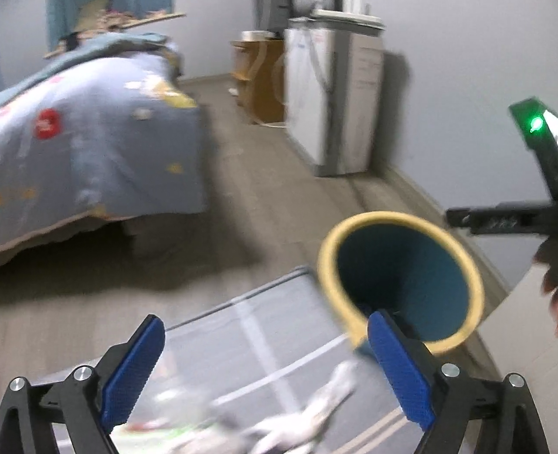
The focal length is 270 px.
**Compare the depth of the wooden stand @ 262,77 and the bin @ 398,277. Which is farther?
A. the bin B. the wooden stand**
B.

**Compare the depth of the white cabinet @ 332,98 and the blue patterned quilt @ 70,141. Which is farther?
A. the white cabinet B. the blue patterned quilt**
A.

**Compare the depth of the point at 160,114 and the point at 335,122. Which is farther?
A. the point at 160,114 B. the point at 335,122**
B.

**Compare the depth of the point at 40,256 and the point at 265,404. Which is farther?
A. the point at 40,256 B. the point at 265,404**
A.

